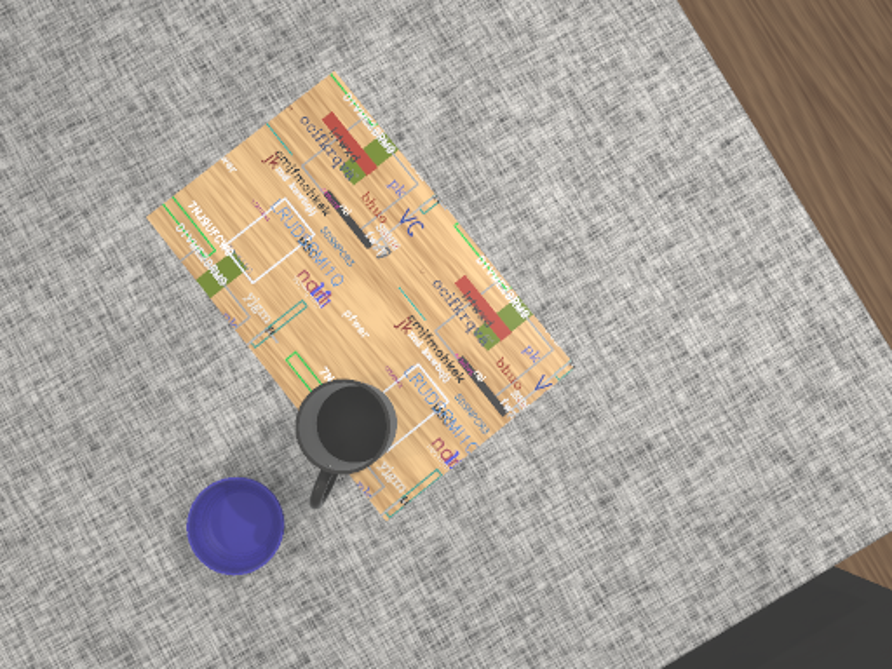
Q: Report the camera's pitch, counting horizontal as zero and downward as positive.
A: About 86 deg
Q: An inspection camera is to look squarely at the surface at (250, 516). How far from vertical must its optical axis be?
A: About 0 deg
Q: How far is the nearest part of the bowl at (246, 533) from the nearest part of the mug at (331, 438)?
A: About 0.034 metres
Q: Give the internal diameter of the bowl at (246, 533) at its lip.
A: About 0.078 metres
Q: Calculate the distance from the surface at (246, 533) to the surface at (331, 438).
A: About 0.111 metres
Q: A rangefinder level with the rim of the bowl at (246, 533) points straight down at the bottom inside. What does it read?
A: About 0.024 metres
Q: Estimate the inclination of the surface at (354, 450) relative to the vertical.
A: About 90 deg
